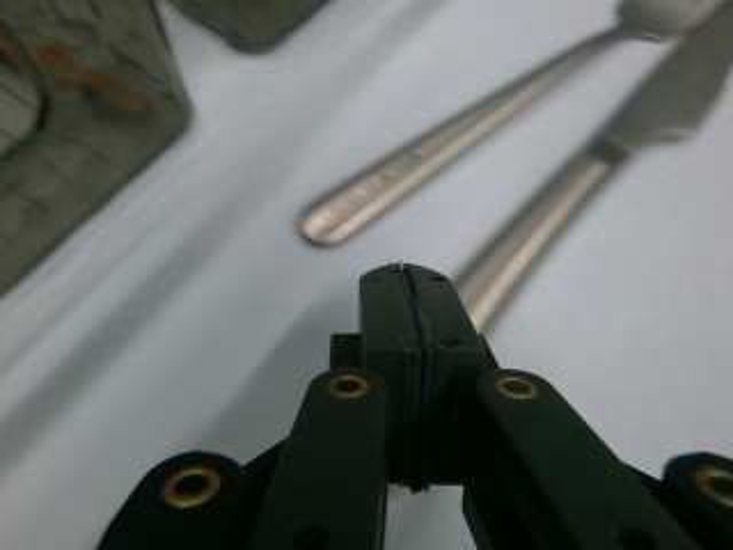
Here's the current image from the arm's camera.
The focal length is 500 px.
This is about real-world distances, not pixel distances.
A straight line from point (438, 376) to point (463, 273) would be 0.056 m long.
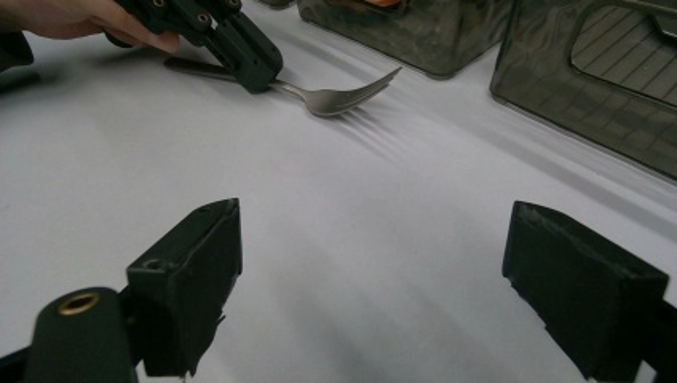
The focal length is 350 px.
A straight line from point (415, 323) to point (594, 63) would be 0.195 m long.
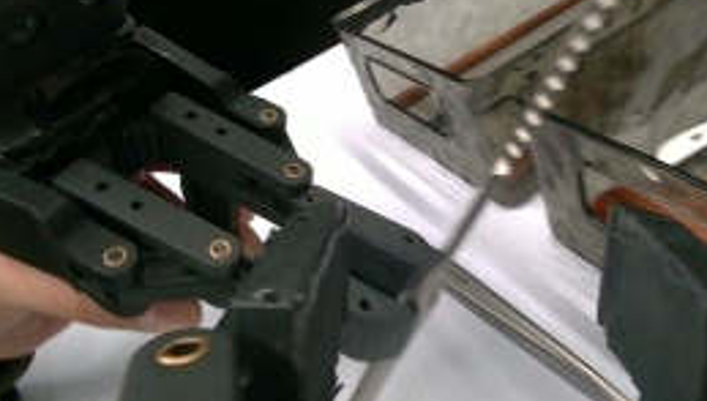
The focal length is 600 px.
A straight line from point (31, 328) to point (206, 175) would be 0.084 m long.
